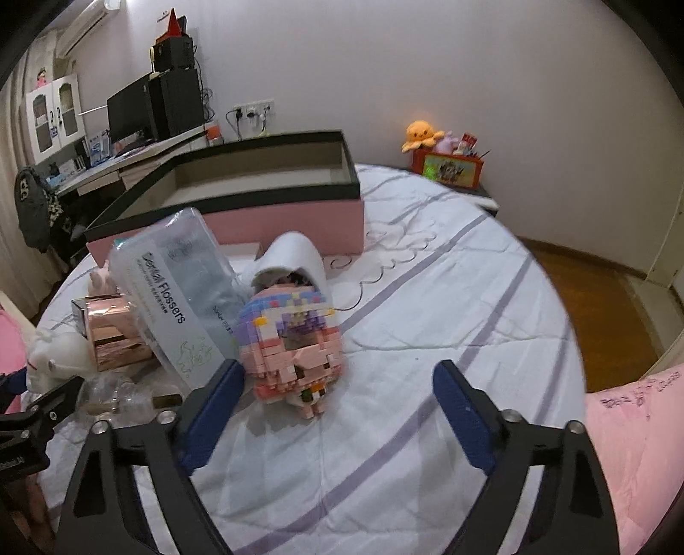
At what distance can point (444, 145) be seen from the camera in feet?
3.24

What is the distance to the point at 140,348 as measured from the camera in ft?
0.40

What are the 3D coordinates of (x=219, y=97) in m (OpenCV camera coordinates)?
(-0.659, -1.099, 1.069)

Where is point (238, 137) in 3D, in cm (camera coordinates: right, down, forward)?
(-55.5, -88.3, 123.7)

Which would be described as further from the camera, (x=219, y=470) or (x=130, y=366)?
(x=130, y=366)

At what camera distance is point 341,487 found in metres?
0.09

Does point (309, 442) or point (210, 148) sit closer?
point (309, 442)

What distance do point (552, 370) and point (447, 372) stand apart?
0.10 m

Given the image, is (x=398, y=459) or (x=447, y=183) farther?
(x=447, y=183)

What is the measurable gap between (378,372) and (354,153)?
1.37 metres

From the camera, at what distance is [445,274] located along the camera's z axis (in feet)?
0.61

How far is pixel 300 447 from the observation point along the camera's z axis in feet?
0.35

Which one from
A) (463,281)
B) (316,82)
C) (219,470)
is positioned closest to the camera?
(219,470)

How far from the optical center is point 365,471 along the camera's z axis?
0.317 feet

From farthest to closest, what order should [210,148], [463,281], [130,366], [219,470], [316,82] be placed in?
1. [316,82]
2. [210,148]
3. [463,281]
4. [130,366]
5. [219,470]

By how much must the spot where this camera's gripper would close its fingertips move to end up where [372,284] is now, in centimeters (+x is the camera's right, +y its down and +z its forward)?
(2.4, -4.3, 5.3)

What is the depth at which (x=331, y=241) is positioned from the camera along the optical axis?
0.659 ft

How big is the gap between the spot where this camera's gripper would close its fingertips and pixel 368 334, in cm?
3.1

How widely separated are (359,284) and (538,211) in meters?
1.71

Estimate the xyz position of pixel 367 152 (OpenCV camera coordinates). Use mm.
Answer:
(163, -741, 1242)

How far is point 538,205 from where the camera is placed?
3.980 ft

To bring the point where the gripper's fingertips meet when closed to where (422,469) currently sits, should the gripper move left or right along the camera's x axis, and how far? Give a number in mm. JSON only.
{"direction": "right", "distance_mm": 37}

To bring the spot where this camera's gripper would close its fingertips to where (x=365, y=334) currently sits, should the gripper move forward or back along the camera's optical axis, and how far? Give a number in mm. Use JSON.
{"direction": "forward", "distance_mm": 23}

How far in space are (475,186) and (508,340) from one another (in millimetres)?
1206

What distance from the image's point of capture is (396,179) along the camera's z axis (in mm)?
318

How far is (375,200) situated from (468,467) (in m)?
0.26

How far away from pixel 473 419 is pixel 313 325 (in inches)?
3.19
